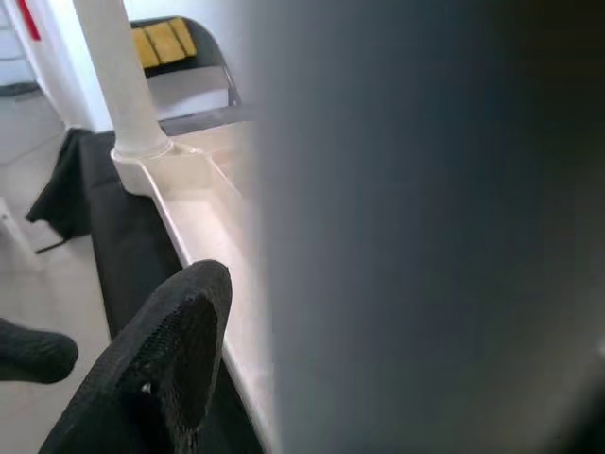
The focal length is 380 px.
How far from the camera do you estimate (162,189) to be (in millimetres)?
408

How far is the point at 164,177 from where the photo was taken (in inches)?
15.81

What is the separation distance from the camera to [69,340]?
166 mm

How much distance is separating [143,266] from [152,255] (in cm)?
1.3

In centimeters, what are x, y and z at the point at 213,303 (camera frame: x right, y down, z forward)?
(-1.9, 1.7, 8.0)

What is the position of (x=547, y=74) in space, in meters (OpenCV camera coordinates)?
(0.110, -0.067, 0.172)

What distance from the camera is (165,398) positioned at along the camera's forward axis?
0.208 feet

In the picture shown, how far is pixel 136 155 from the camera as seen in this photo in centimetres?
38.3

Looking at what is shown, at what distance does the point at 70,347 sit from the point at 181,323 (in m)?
0.129

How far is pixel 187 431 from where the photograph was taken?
74 millimetres

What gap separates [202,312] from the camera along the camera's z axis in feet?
0.237

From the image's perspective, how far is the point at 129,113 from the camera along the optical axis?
1.231 ft

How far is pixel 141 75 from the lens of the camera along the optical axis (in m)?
0.374

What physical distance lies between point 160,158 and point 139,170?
2.4cm

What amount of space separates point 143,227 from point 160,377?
1.031 ft

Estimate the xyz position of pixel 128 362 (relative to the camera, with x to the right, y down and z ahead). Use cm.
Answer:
(-3.0, 2.4, 6.6)

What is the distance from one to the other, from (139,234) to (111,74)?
0.154 m
